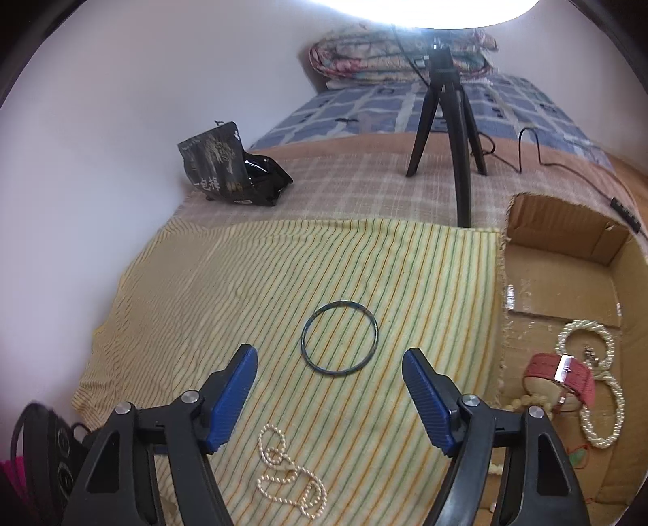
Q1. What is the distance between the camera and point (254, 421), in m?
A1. Its depth is about 0.192 m.

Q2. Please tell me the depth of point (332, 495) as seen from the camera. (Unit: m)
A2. Estimated at 0.138 m.

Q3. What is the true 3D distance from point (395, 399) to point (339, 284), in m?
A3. The distance is about 0.123 m.

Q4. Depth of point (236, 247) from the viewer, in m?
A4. Somewhere near 0.335 m.

